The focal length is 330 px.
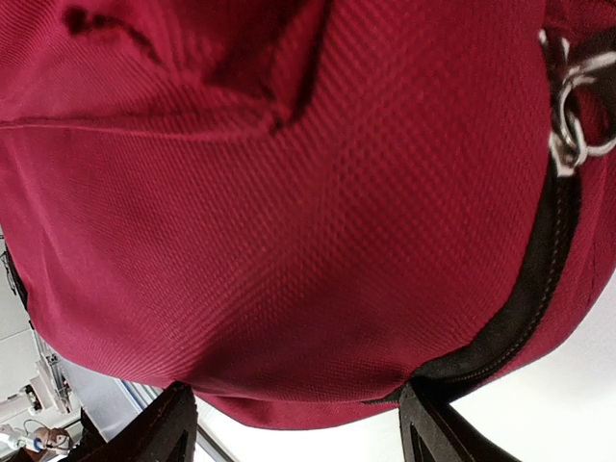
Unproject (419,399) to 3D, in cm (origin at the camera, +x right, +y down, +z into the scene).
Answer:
(3.0, 4.2, 7.3)

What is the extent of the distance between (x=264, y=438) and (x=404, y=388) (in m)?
0.180

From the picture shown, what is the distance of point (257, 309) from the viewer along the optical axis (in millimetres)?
74

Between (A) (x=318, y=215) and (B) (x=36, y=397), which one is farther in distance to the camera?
(B) (x=36, y=397)

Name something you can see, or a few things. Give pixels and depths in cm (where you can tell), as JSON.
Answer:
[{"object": "black zipper", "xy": [538, 279], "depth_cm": 5.9}, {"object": "metal pull ring", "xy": [574, 116]}]

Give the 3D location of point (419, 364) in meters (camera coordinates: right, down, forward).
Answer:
(0.031, 0.035, 0.080)

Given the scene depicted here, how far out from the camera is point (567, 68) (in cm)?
4.5

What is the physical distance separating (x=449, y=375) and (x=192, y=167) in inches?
3.16

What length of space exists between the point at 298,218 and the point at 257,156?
0.045 ft

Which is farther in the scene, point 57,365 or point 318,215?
point 57,365

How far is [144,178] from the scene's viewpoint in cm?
7.2

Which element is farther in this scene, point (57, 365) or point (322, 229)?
point (57, 365)

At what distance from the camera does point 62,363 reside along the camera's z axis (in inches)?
23.19

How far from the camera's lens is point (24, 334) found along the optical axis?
130.7 centimetres

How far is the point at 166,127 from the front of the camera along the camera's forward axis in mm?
64

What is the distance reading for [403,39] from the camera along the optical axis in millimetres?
45

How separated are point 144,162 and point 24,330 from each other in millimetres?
1984

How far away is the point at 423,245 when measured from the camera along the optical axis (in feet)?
0.197
